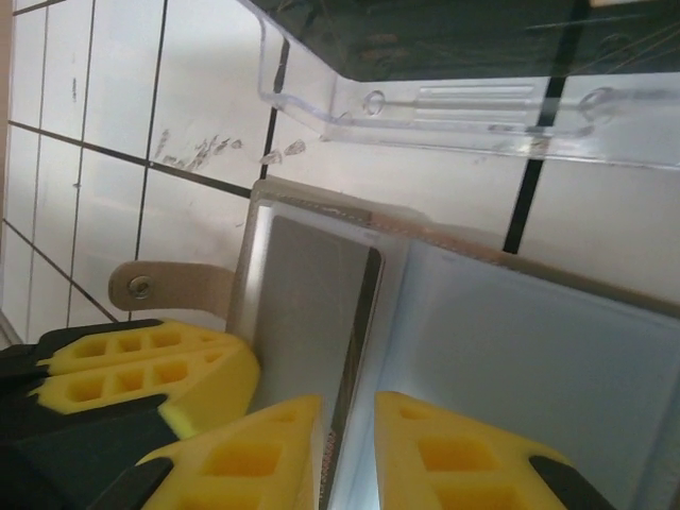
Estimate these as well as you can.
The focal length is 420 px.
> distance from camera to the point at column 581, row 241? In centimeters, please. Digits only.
9.4
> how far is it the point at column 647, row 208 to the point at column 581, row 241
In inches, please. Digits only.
0.5
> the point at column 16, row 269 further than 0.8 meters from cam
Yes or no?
No.
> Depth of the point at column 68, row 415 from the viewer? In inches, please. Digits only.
4.4
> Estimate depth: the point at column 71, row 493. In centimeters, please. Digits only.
11.3
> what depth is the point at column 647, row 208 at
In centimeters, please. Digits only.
8.6
